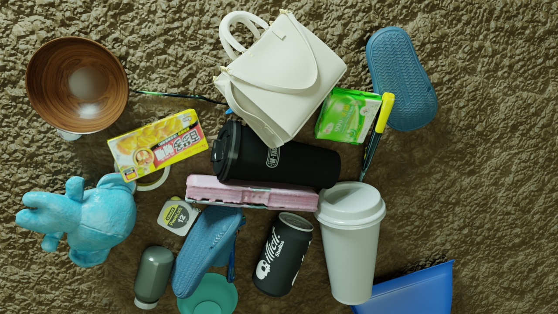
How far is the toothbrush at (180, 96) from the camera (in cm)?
69.4
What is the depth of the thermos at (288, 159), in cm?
70.8
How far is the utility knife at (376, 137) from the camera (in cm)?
73.9
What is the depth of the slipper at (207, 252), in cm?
73.7
